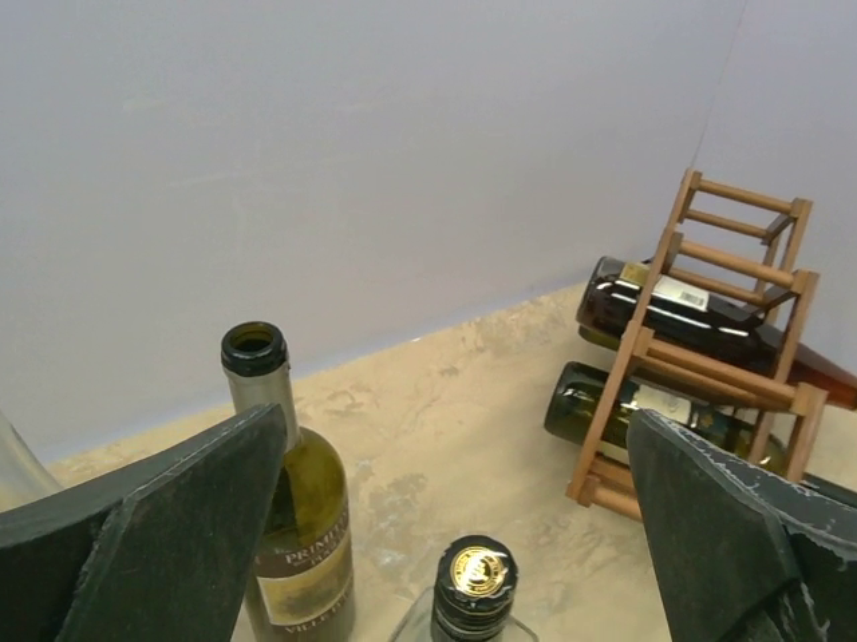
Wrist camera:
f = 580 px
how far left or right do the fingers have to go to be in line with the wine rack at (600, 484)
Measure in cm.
8.4cm right.
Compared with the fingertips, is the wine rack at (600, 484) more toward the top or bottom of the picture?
Bottom.
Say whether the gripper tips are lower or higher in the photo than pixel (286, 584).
Higher.
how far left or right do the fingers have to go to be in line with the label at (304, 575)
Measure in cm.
9.6cm left.
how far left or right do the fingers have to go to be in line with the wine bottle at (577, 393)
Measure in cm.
9.1cm right.
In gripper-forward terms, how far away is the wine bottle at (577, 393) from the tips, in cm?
22.0cm.
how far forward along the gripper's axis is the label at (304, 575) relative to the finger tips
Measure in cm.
3.2cm.
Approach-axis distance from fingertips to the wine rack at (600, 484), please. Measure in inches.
3.7in.
